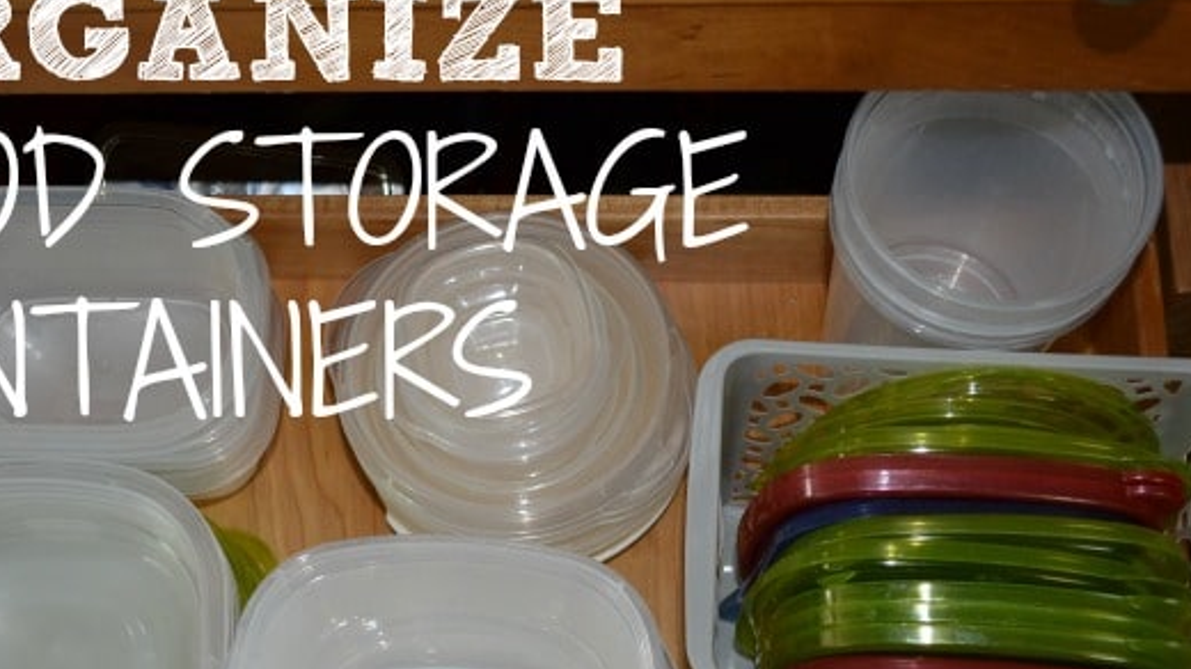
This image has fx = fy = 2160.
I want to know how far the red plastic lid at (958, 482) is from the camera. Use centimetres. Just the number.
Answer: 78
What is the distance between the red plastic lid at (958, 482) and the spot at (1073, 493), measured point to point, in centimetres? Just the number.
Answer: 4
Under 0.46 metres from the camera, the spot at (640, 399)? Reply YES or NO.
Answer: NO
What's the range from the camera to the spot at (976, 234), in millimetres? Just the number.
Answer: 967
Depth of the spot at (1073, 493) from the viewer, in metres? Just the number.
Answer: 0.79
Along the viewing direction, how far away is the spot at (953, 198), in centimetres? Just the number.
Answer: 96
